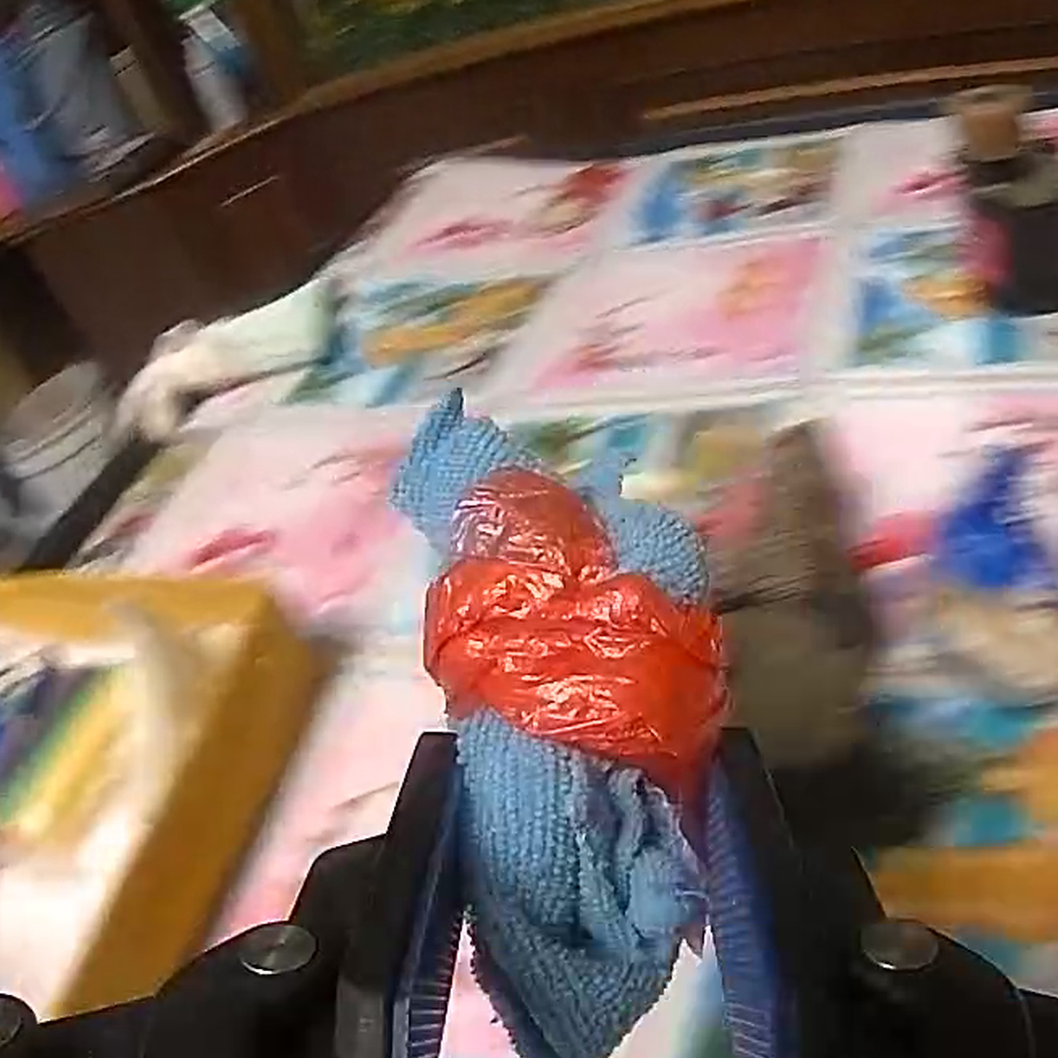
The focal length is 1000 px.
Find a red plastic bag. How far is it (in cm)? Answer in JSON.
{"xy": [553, 642], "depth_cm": 11.5}
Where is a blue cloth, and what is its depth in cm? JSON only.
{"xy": [580, 876], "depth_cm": 10.4}
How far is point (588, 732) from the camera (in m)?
0.11
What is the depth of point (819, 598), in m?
0.23
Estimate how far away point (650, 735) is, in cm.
10.9
